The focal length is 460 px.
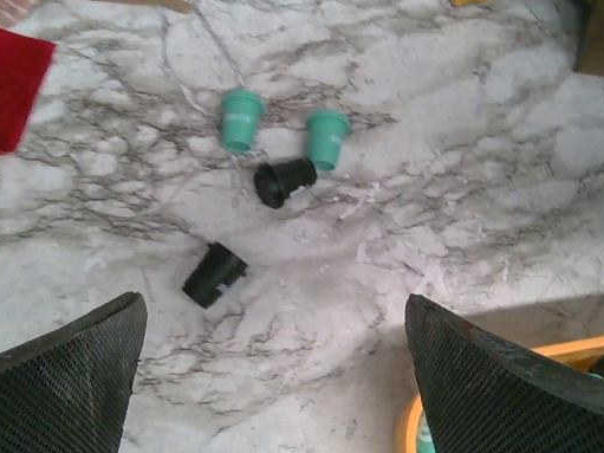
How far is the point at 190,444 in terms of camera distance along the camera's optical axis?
0.29 meters

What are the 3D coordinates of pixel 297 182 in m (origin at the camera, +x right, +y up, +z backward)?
(-0.004, 0.033, -0.351)

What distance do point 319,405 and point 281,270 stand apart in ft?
0.33

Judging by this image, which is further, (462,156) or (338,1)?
(338,1)

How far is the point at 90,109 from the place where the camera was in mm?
388

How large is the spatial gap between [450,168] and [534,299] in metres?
0.12

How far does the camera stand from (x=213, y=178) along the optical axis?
1.227ft

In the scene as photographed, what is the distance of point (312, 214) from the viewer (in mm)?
371

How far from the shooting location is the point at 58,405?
8.9cm

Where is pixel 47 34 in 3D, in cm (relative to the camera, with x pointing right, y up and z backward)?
(-23.2, 17.5, -41.6)

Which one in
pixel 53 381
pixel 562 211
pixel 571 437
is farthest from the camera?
pixel 562 211

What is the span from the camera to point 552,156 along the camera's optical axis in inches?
16.51

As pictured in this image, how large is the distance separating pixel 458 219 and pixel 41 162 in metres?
0.34

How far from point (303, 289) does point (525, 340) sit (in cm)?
17.0

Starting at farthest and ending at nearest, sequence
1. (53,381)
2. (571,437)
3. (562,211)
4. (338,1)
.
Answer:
(338,1)
(562,211)
(53,381)
(571,437)

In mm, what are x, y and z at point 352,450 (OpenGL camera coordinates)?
(34, -149, -303)

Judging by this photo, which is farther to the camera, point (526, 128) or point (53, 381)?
point (526, 128)

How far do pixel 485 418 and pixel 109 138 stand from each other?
365 millimetres

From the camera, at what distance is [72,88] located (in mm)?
395

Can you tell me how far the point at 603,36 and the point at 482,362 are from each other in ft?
1.51

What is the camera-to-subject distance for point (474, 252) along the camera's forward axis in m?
0.37

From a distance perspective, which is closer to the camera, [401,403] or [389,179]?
[401,403]

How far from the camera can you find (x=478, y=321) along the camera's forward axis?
350 millimetres
